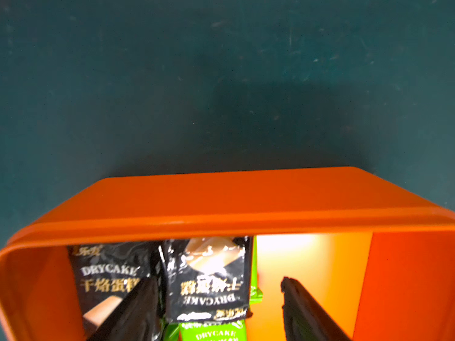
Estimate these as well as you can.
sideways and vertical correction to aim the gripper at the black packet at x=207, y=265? 7 millimetres left, 7 millimetres up
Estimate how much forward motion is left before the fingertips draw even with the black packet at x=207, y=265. 8 millimetres
